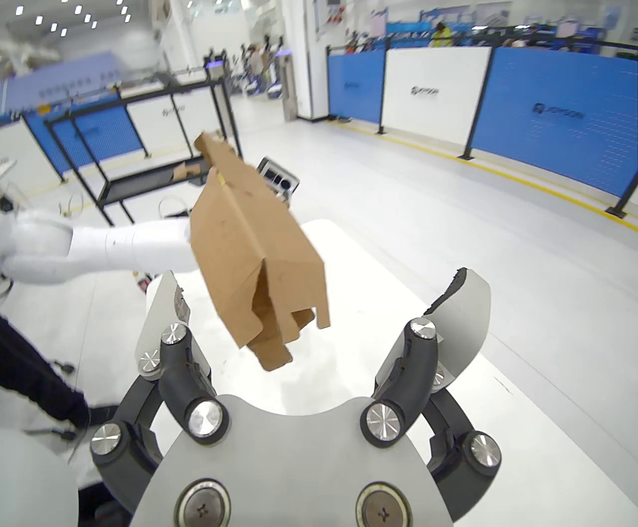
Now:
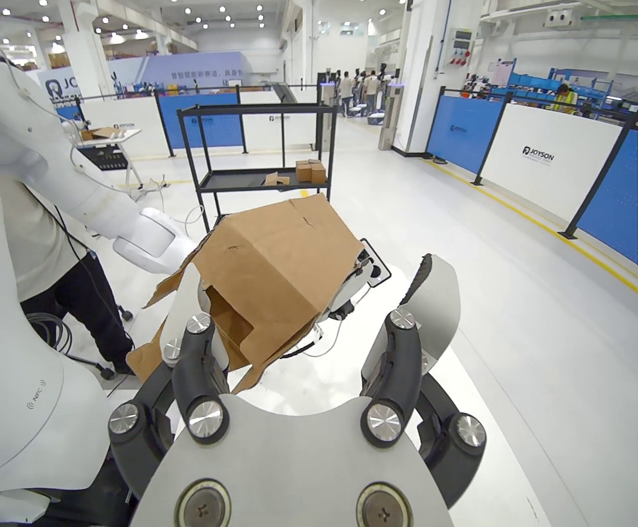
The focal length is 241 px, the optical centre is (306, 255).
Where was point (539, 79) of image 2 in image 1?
[411, 23]
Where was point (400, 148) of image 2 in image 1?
[305, 116]
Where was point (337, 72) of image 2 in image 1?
[222, 52]
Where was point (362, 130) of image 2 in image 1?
[265, 106]
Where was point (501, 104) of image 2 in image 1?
[383, 52]
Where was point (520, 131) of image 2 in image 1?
[405, 73]
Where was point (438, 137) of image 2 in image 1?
[337, 97]
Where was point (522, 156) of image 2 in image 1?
[412, 97]
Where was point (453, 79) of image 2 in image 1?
[335, 37]
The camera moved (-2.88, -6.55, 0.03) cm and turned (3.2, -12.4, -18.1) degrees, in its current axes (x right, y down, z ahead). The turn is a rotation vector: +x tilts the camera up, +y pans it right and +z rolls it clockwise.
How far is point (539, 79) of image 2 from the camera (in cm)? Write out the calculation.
In image 1: (411, 23)
Lens distortion: too large to triangulate
Depth by eye ≈ 319.5 cm
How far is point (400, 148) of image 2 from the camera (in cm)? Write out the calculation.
In image 1: (305, 116)
Lens distortion: small
Without the rotation = (305, 116) rotated by (-3.2, 12.4, 18.1) degrees = (399, 143)
Disparity in y = 143 - 148 = -5 px, too small to triangulate
Depth by eye ≈ 393.7 cm
